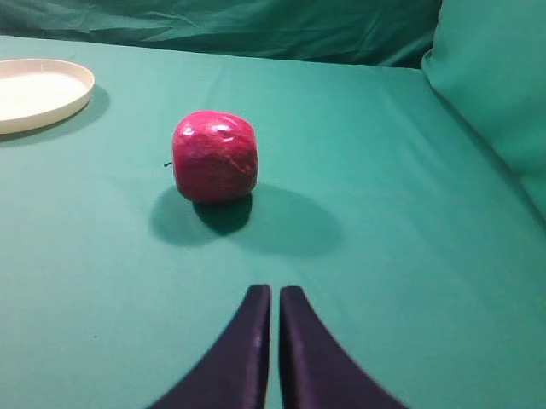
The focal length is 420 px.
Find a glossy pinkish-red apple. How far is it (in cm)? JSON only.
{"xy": [216, 155], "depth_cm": 32.5}
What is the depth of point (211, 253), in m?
0.33
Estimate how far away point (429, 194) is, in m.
0.40
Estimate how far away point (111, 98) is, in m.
0.54
